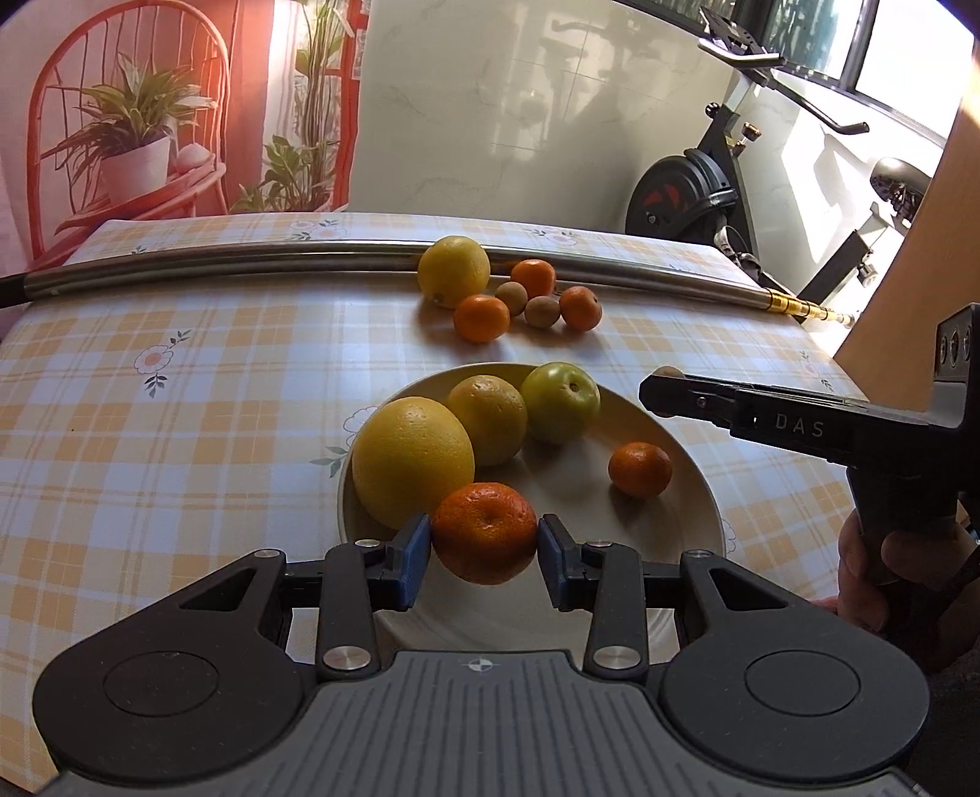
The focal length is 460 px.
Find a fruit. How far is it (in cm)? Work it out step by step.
Position in the image: (410, 452)
Edge pixels: (357, 496), (458, 420)
Apparent size = sqrt((458 - 357)^2 + (496 - 420)^2) = 126 px
Actual size ≈ 5.5 cm
Depth = focal length * actual size / apparent size = 460 * 5.5 / 126 = 20.1 cm
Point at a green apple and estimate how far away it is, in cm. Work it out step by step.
Position in the image: (559, 394)
Edge pixels: (553, 362), (569, 440)
Apparent size = sqrt((569 - 553)^2 + (440 - 362)^2) = 80 px
Actual size ≈ 4.4 cm
Depth = focal length * actual size / apparent size = 460 * 4.4 / 80 = 25.3 cm
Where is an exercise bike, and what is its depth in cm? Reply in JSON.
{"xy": [689, 197], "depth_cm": 112.4}
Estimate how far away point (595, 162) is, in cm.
139.8
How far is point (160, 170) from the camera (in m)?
0.522
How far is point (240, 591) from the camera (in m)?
0.083
